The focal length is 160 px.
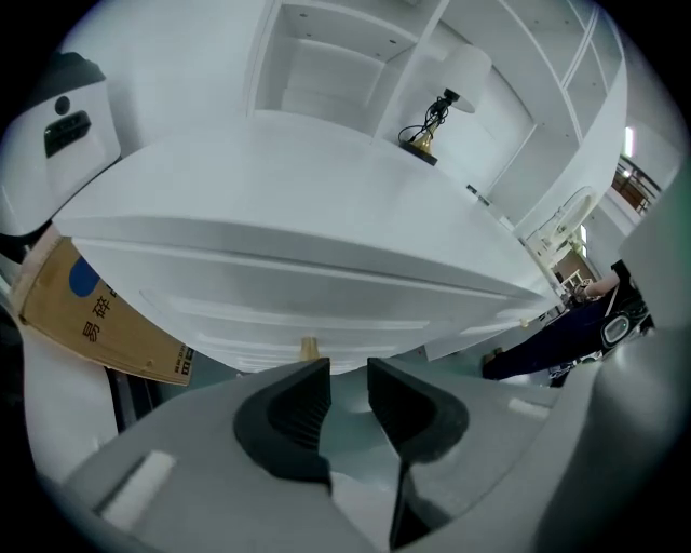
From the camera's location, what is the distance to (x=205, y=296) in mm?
85

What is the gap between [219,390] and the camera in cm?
4.8

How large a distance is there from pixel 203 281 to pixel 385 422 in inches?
5.11

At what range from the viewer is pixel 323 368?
0.304 ft

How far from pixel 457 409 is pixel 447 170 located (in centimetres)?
78.5

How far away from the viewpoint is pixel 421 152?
1.219ft

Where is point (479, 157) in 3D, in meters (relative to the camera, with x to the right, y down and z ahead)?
(0.566, -0.518, 0.479)

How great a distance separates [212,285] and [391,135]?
64.0 cm

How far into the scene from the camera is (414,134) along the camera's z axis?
414 mm

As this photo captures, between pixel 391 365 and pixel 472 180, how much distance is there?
0.87m

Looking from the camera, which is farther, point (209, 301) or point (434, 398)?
point (209, 301)

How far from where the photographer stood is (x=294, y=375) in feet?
0.24

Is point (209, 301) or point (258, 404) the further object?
point (209, 301)

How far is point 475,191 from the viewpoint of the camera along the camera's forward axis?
1.771ft

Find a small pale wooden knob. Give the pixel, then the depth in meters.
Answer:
[310,347], 0.145 meters

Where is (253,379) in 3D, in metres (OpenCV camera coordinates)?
(-0.044, 0.047, 0.063)

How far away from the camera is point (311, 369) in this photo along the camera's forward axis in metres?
0.08
